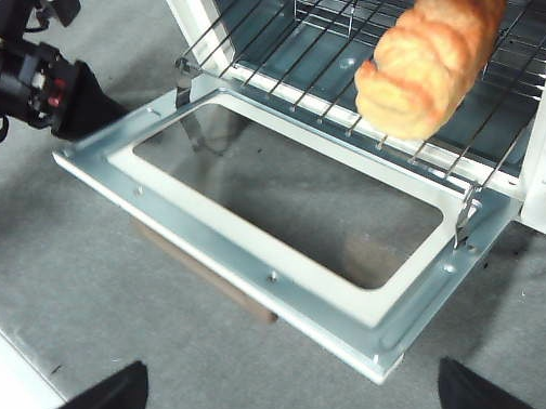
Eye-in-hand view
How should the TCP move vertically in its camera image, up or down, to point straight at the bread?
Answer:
Up
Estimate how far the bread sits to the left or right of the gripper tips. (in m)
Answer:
Right: 0.074 meters
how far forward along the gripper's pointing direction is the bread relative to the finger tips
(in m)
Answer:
Around 0.192 meters
